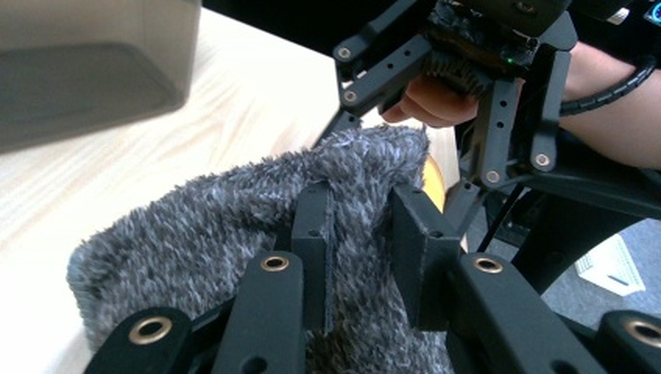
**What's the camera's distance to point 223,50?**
Approx. 0.385 metres

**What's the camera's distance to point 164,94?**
Approx. 0.273 metres

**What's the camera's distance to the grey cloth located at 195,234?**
Approx. 0.108 metres

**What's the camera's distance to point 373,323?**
Approx. 0.095 metres

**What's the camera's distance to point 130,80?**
Approx. 0.240 metres

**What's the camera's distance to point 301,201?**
Approx. 0.094 metres

